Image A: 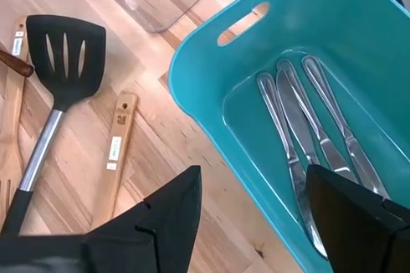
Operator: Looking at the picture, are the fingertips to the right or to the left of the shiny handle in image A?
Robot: right
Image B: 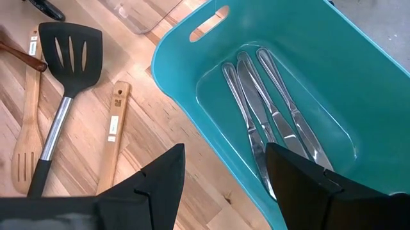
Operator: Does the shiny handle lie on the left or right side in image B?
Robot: left
